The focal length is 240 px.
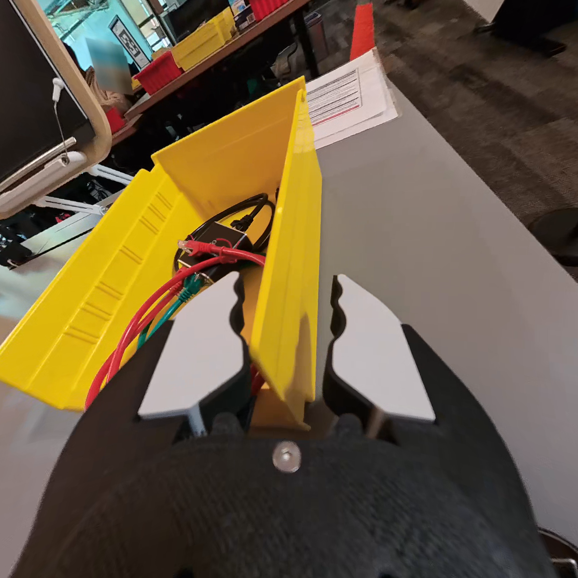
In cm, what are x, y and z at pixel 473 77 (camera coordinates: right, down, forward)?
(118.6, -135.3, 155.4)

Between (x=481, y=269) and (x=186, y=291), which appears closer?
(x=481, y=269)

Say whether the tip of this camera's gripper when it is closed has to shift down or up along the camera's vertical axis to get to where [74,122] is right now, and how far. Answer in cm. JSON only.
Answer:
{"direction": "up", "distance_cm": 22.3}

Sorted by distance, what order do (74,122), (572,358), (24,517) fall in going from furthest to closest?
(74,122), (24,517), (572,358)

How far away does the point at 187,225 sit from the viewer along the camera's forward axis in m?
0.322

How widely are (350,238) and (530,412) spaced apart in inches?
6.70

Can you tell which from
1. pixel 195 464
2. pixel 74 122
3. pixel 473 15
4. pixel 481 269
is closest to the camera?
pixel 195 464

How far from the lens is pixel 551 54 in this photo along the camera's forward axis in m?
1.362

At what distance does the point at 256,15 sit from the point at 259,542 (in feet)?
6.185

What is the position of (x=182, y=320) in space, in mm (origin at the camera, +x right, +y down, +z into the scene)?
(-40, 12, 92)

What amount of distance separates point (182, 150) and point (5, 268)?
0.880 meters

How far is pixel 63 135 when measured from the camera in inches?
13.57

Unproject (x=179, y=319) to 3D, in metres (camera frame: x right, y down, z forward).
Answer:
(-0.042, 0.012, 0.093)

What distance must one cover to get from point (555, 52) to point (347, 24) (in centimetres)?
350.4

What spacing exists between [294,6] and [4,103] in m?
1.392

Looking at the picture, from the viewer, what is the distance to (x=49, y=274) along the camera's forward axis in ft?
1.774

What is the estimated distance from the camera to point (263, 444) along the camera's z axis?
0.172 ft

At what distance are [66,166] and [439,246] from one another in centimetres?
49.8

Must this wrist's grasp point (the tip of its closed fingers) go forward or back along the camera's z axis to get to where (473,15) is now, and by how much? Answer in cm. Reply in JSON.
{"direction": "forward", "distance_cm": 190.9}

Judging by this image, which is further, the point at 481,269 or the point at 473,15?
the point at 473,15

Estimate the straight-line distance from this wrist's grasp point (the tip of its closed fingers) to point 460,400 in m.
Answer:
0.100

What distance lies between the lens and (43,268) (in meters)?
0.581

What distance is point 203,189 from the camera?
318 mm

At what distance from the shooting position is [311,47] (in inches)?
58.93

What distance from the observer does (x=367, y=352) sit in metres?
0.080

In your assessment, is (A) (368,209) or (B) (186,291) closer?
(B) (186,291)

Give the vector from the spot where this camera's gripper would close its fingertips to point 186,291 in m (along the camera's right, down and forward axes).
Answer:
(-0.093, 0.009, 0.075)
